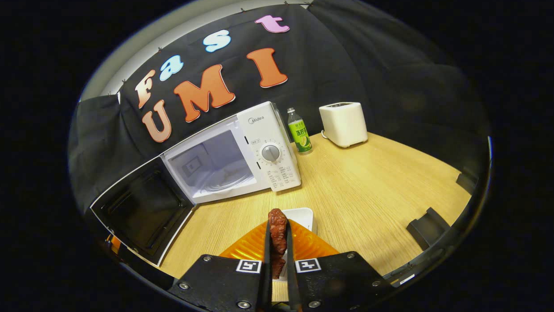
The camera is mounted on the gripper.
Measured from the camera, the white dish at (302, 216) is 226 millimeters away.
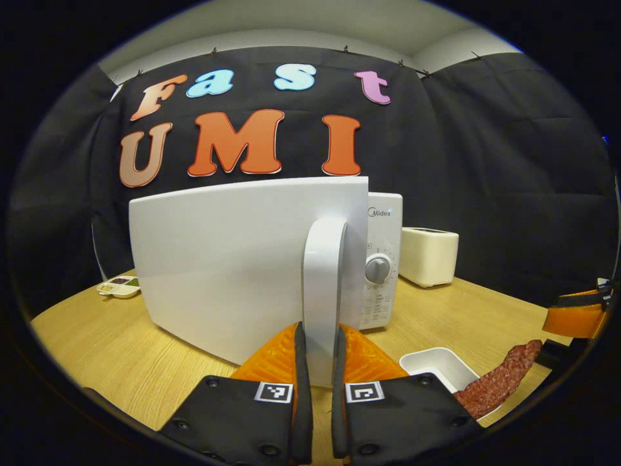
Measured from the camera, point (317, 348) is 116 millimeters away.
